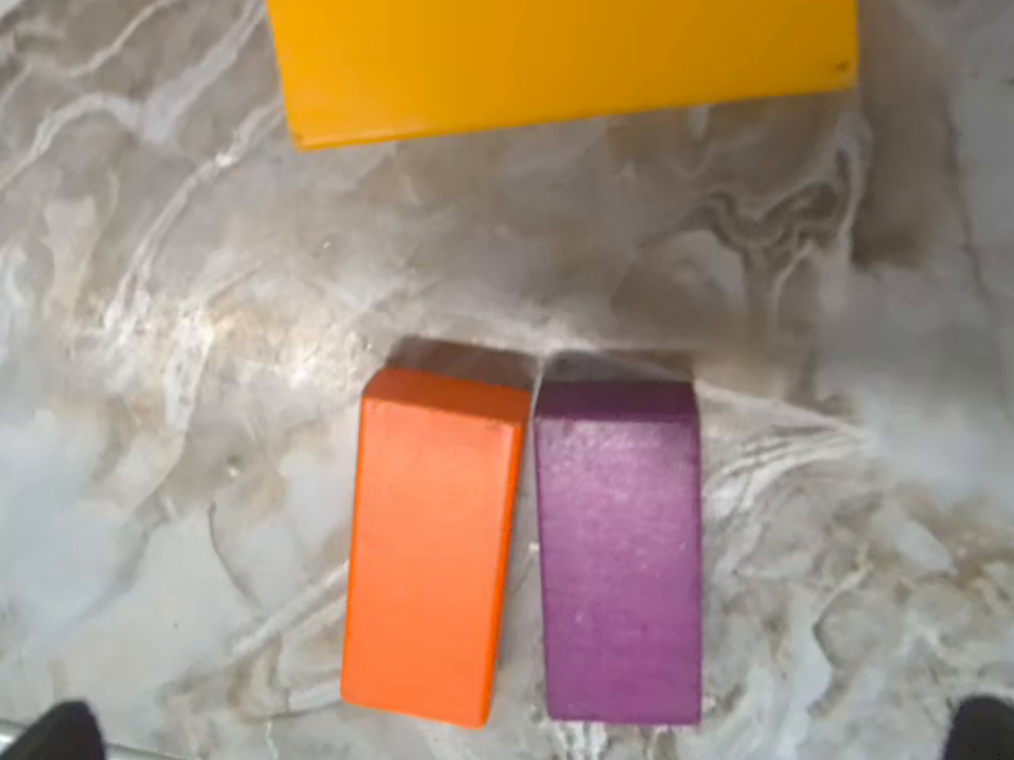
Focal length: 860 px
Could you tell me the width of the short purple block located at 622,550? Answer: 2.9 cm
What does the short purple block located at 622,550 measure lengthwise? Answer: 6.2 cm
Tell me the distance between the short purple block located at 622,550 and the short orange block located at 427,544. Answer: 3.5 cm
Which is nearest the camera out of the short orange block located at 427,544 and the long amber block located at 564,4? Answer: the long amber block
